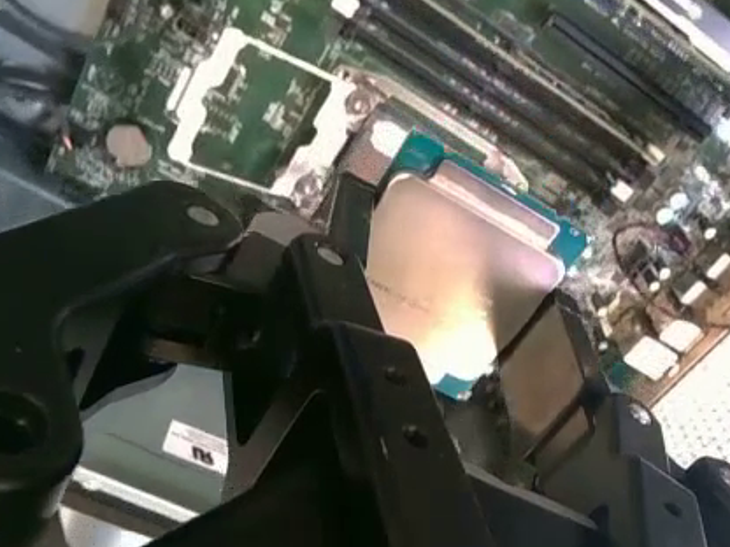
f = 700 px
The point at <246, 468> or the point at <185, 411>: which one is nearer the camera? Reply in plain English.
The point at <246, 468>, by the look of it.
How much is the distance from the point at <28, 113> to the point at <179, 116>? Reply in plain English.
Close to 103 mm.
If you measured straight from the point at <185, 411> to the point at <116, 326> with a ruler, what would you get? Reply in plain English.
200 mm or so.
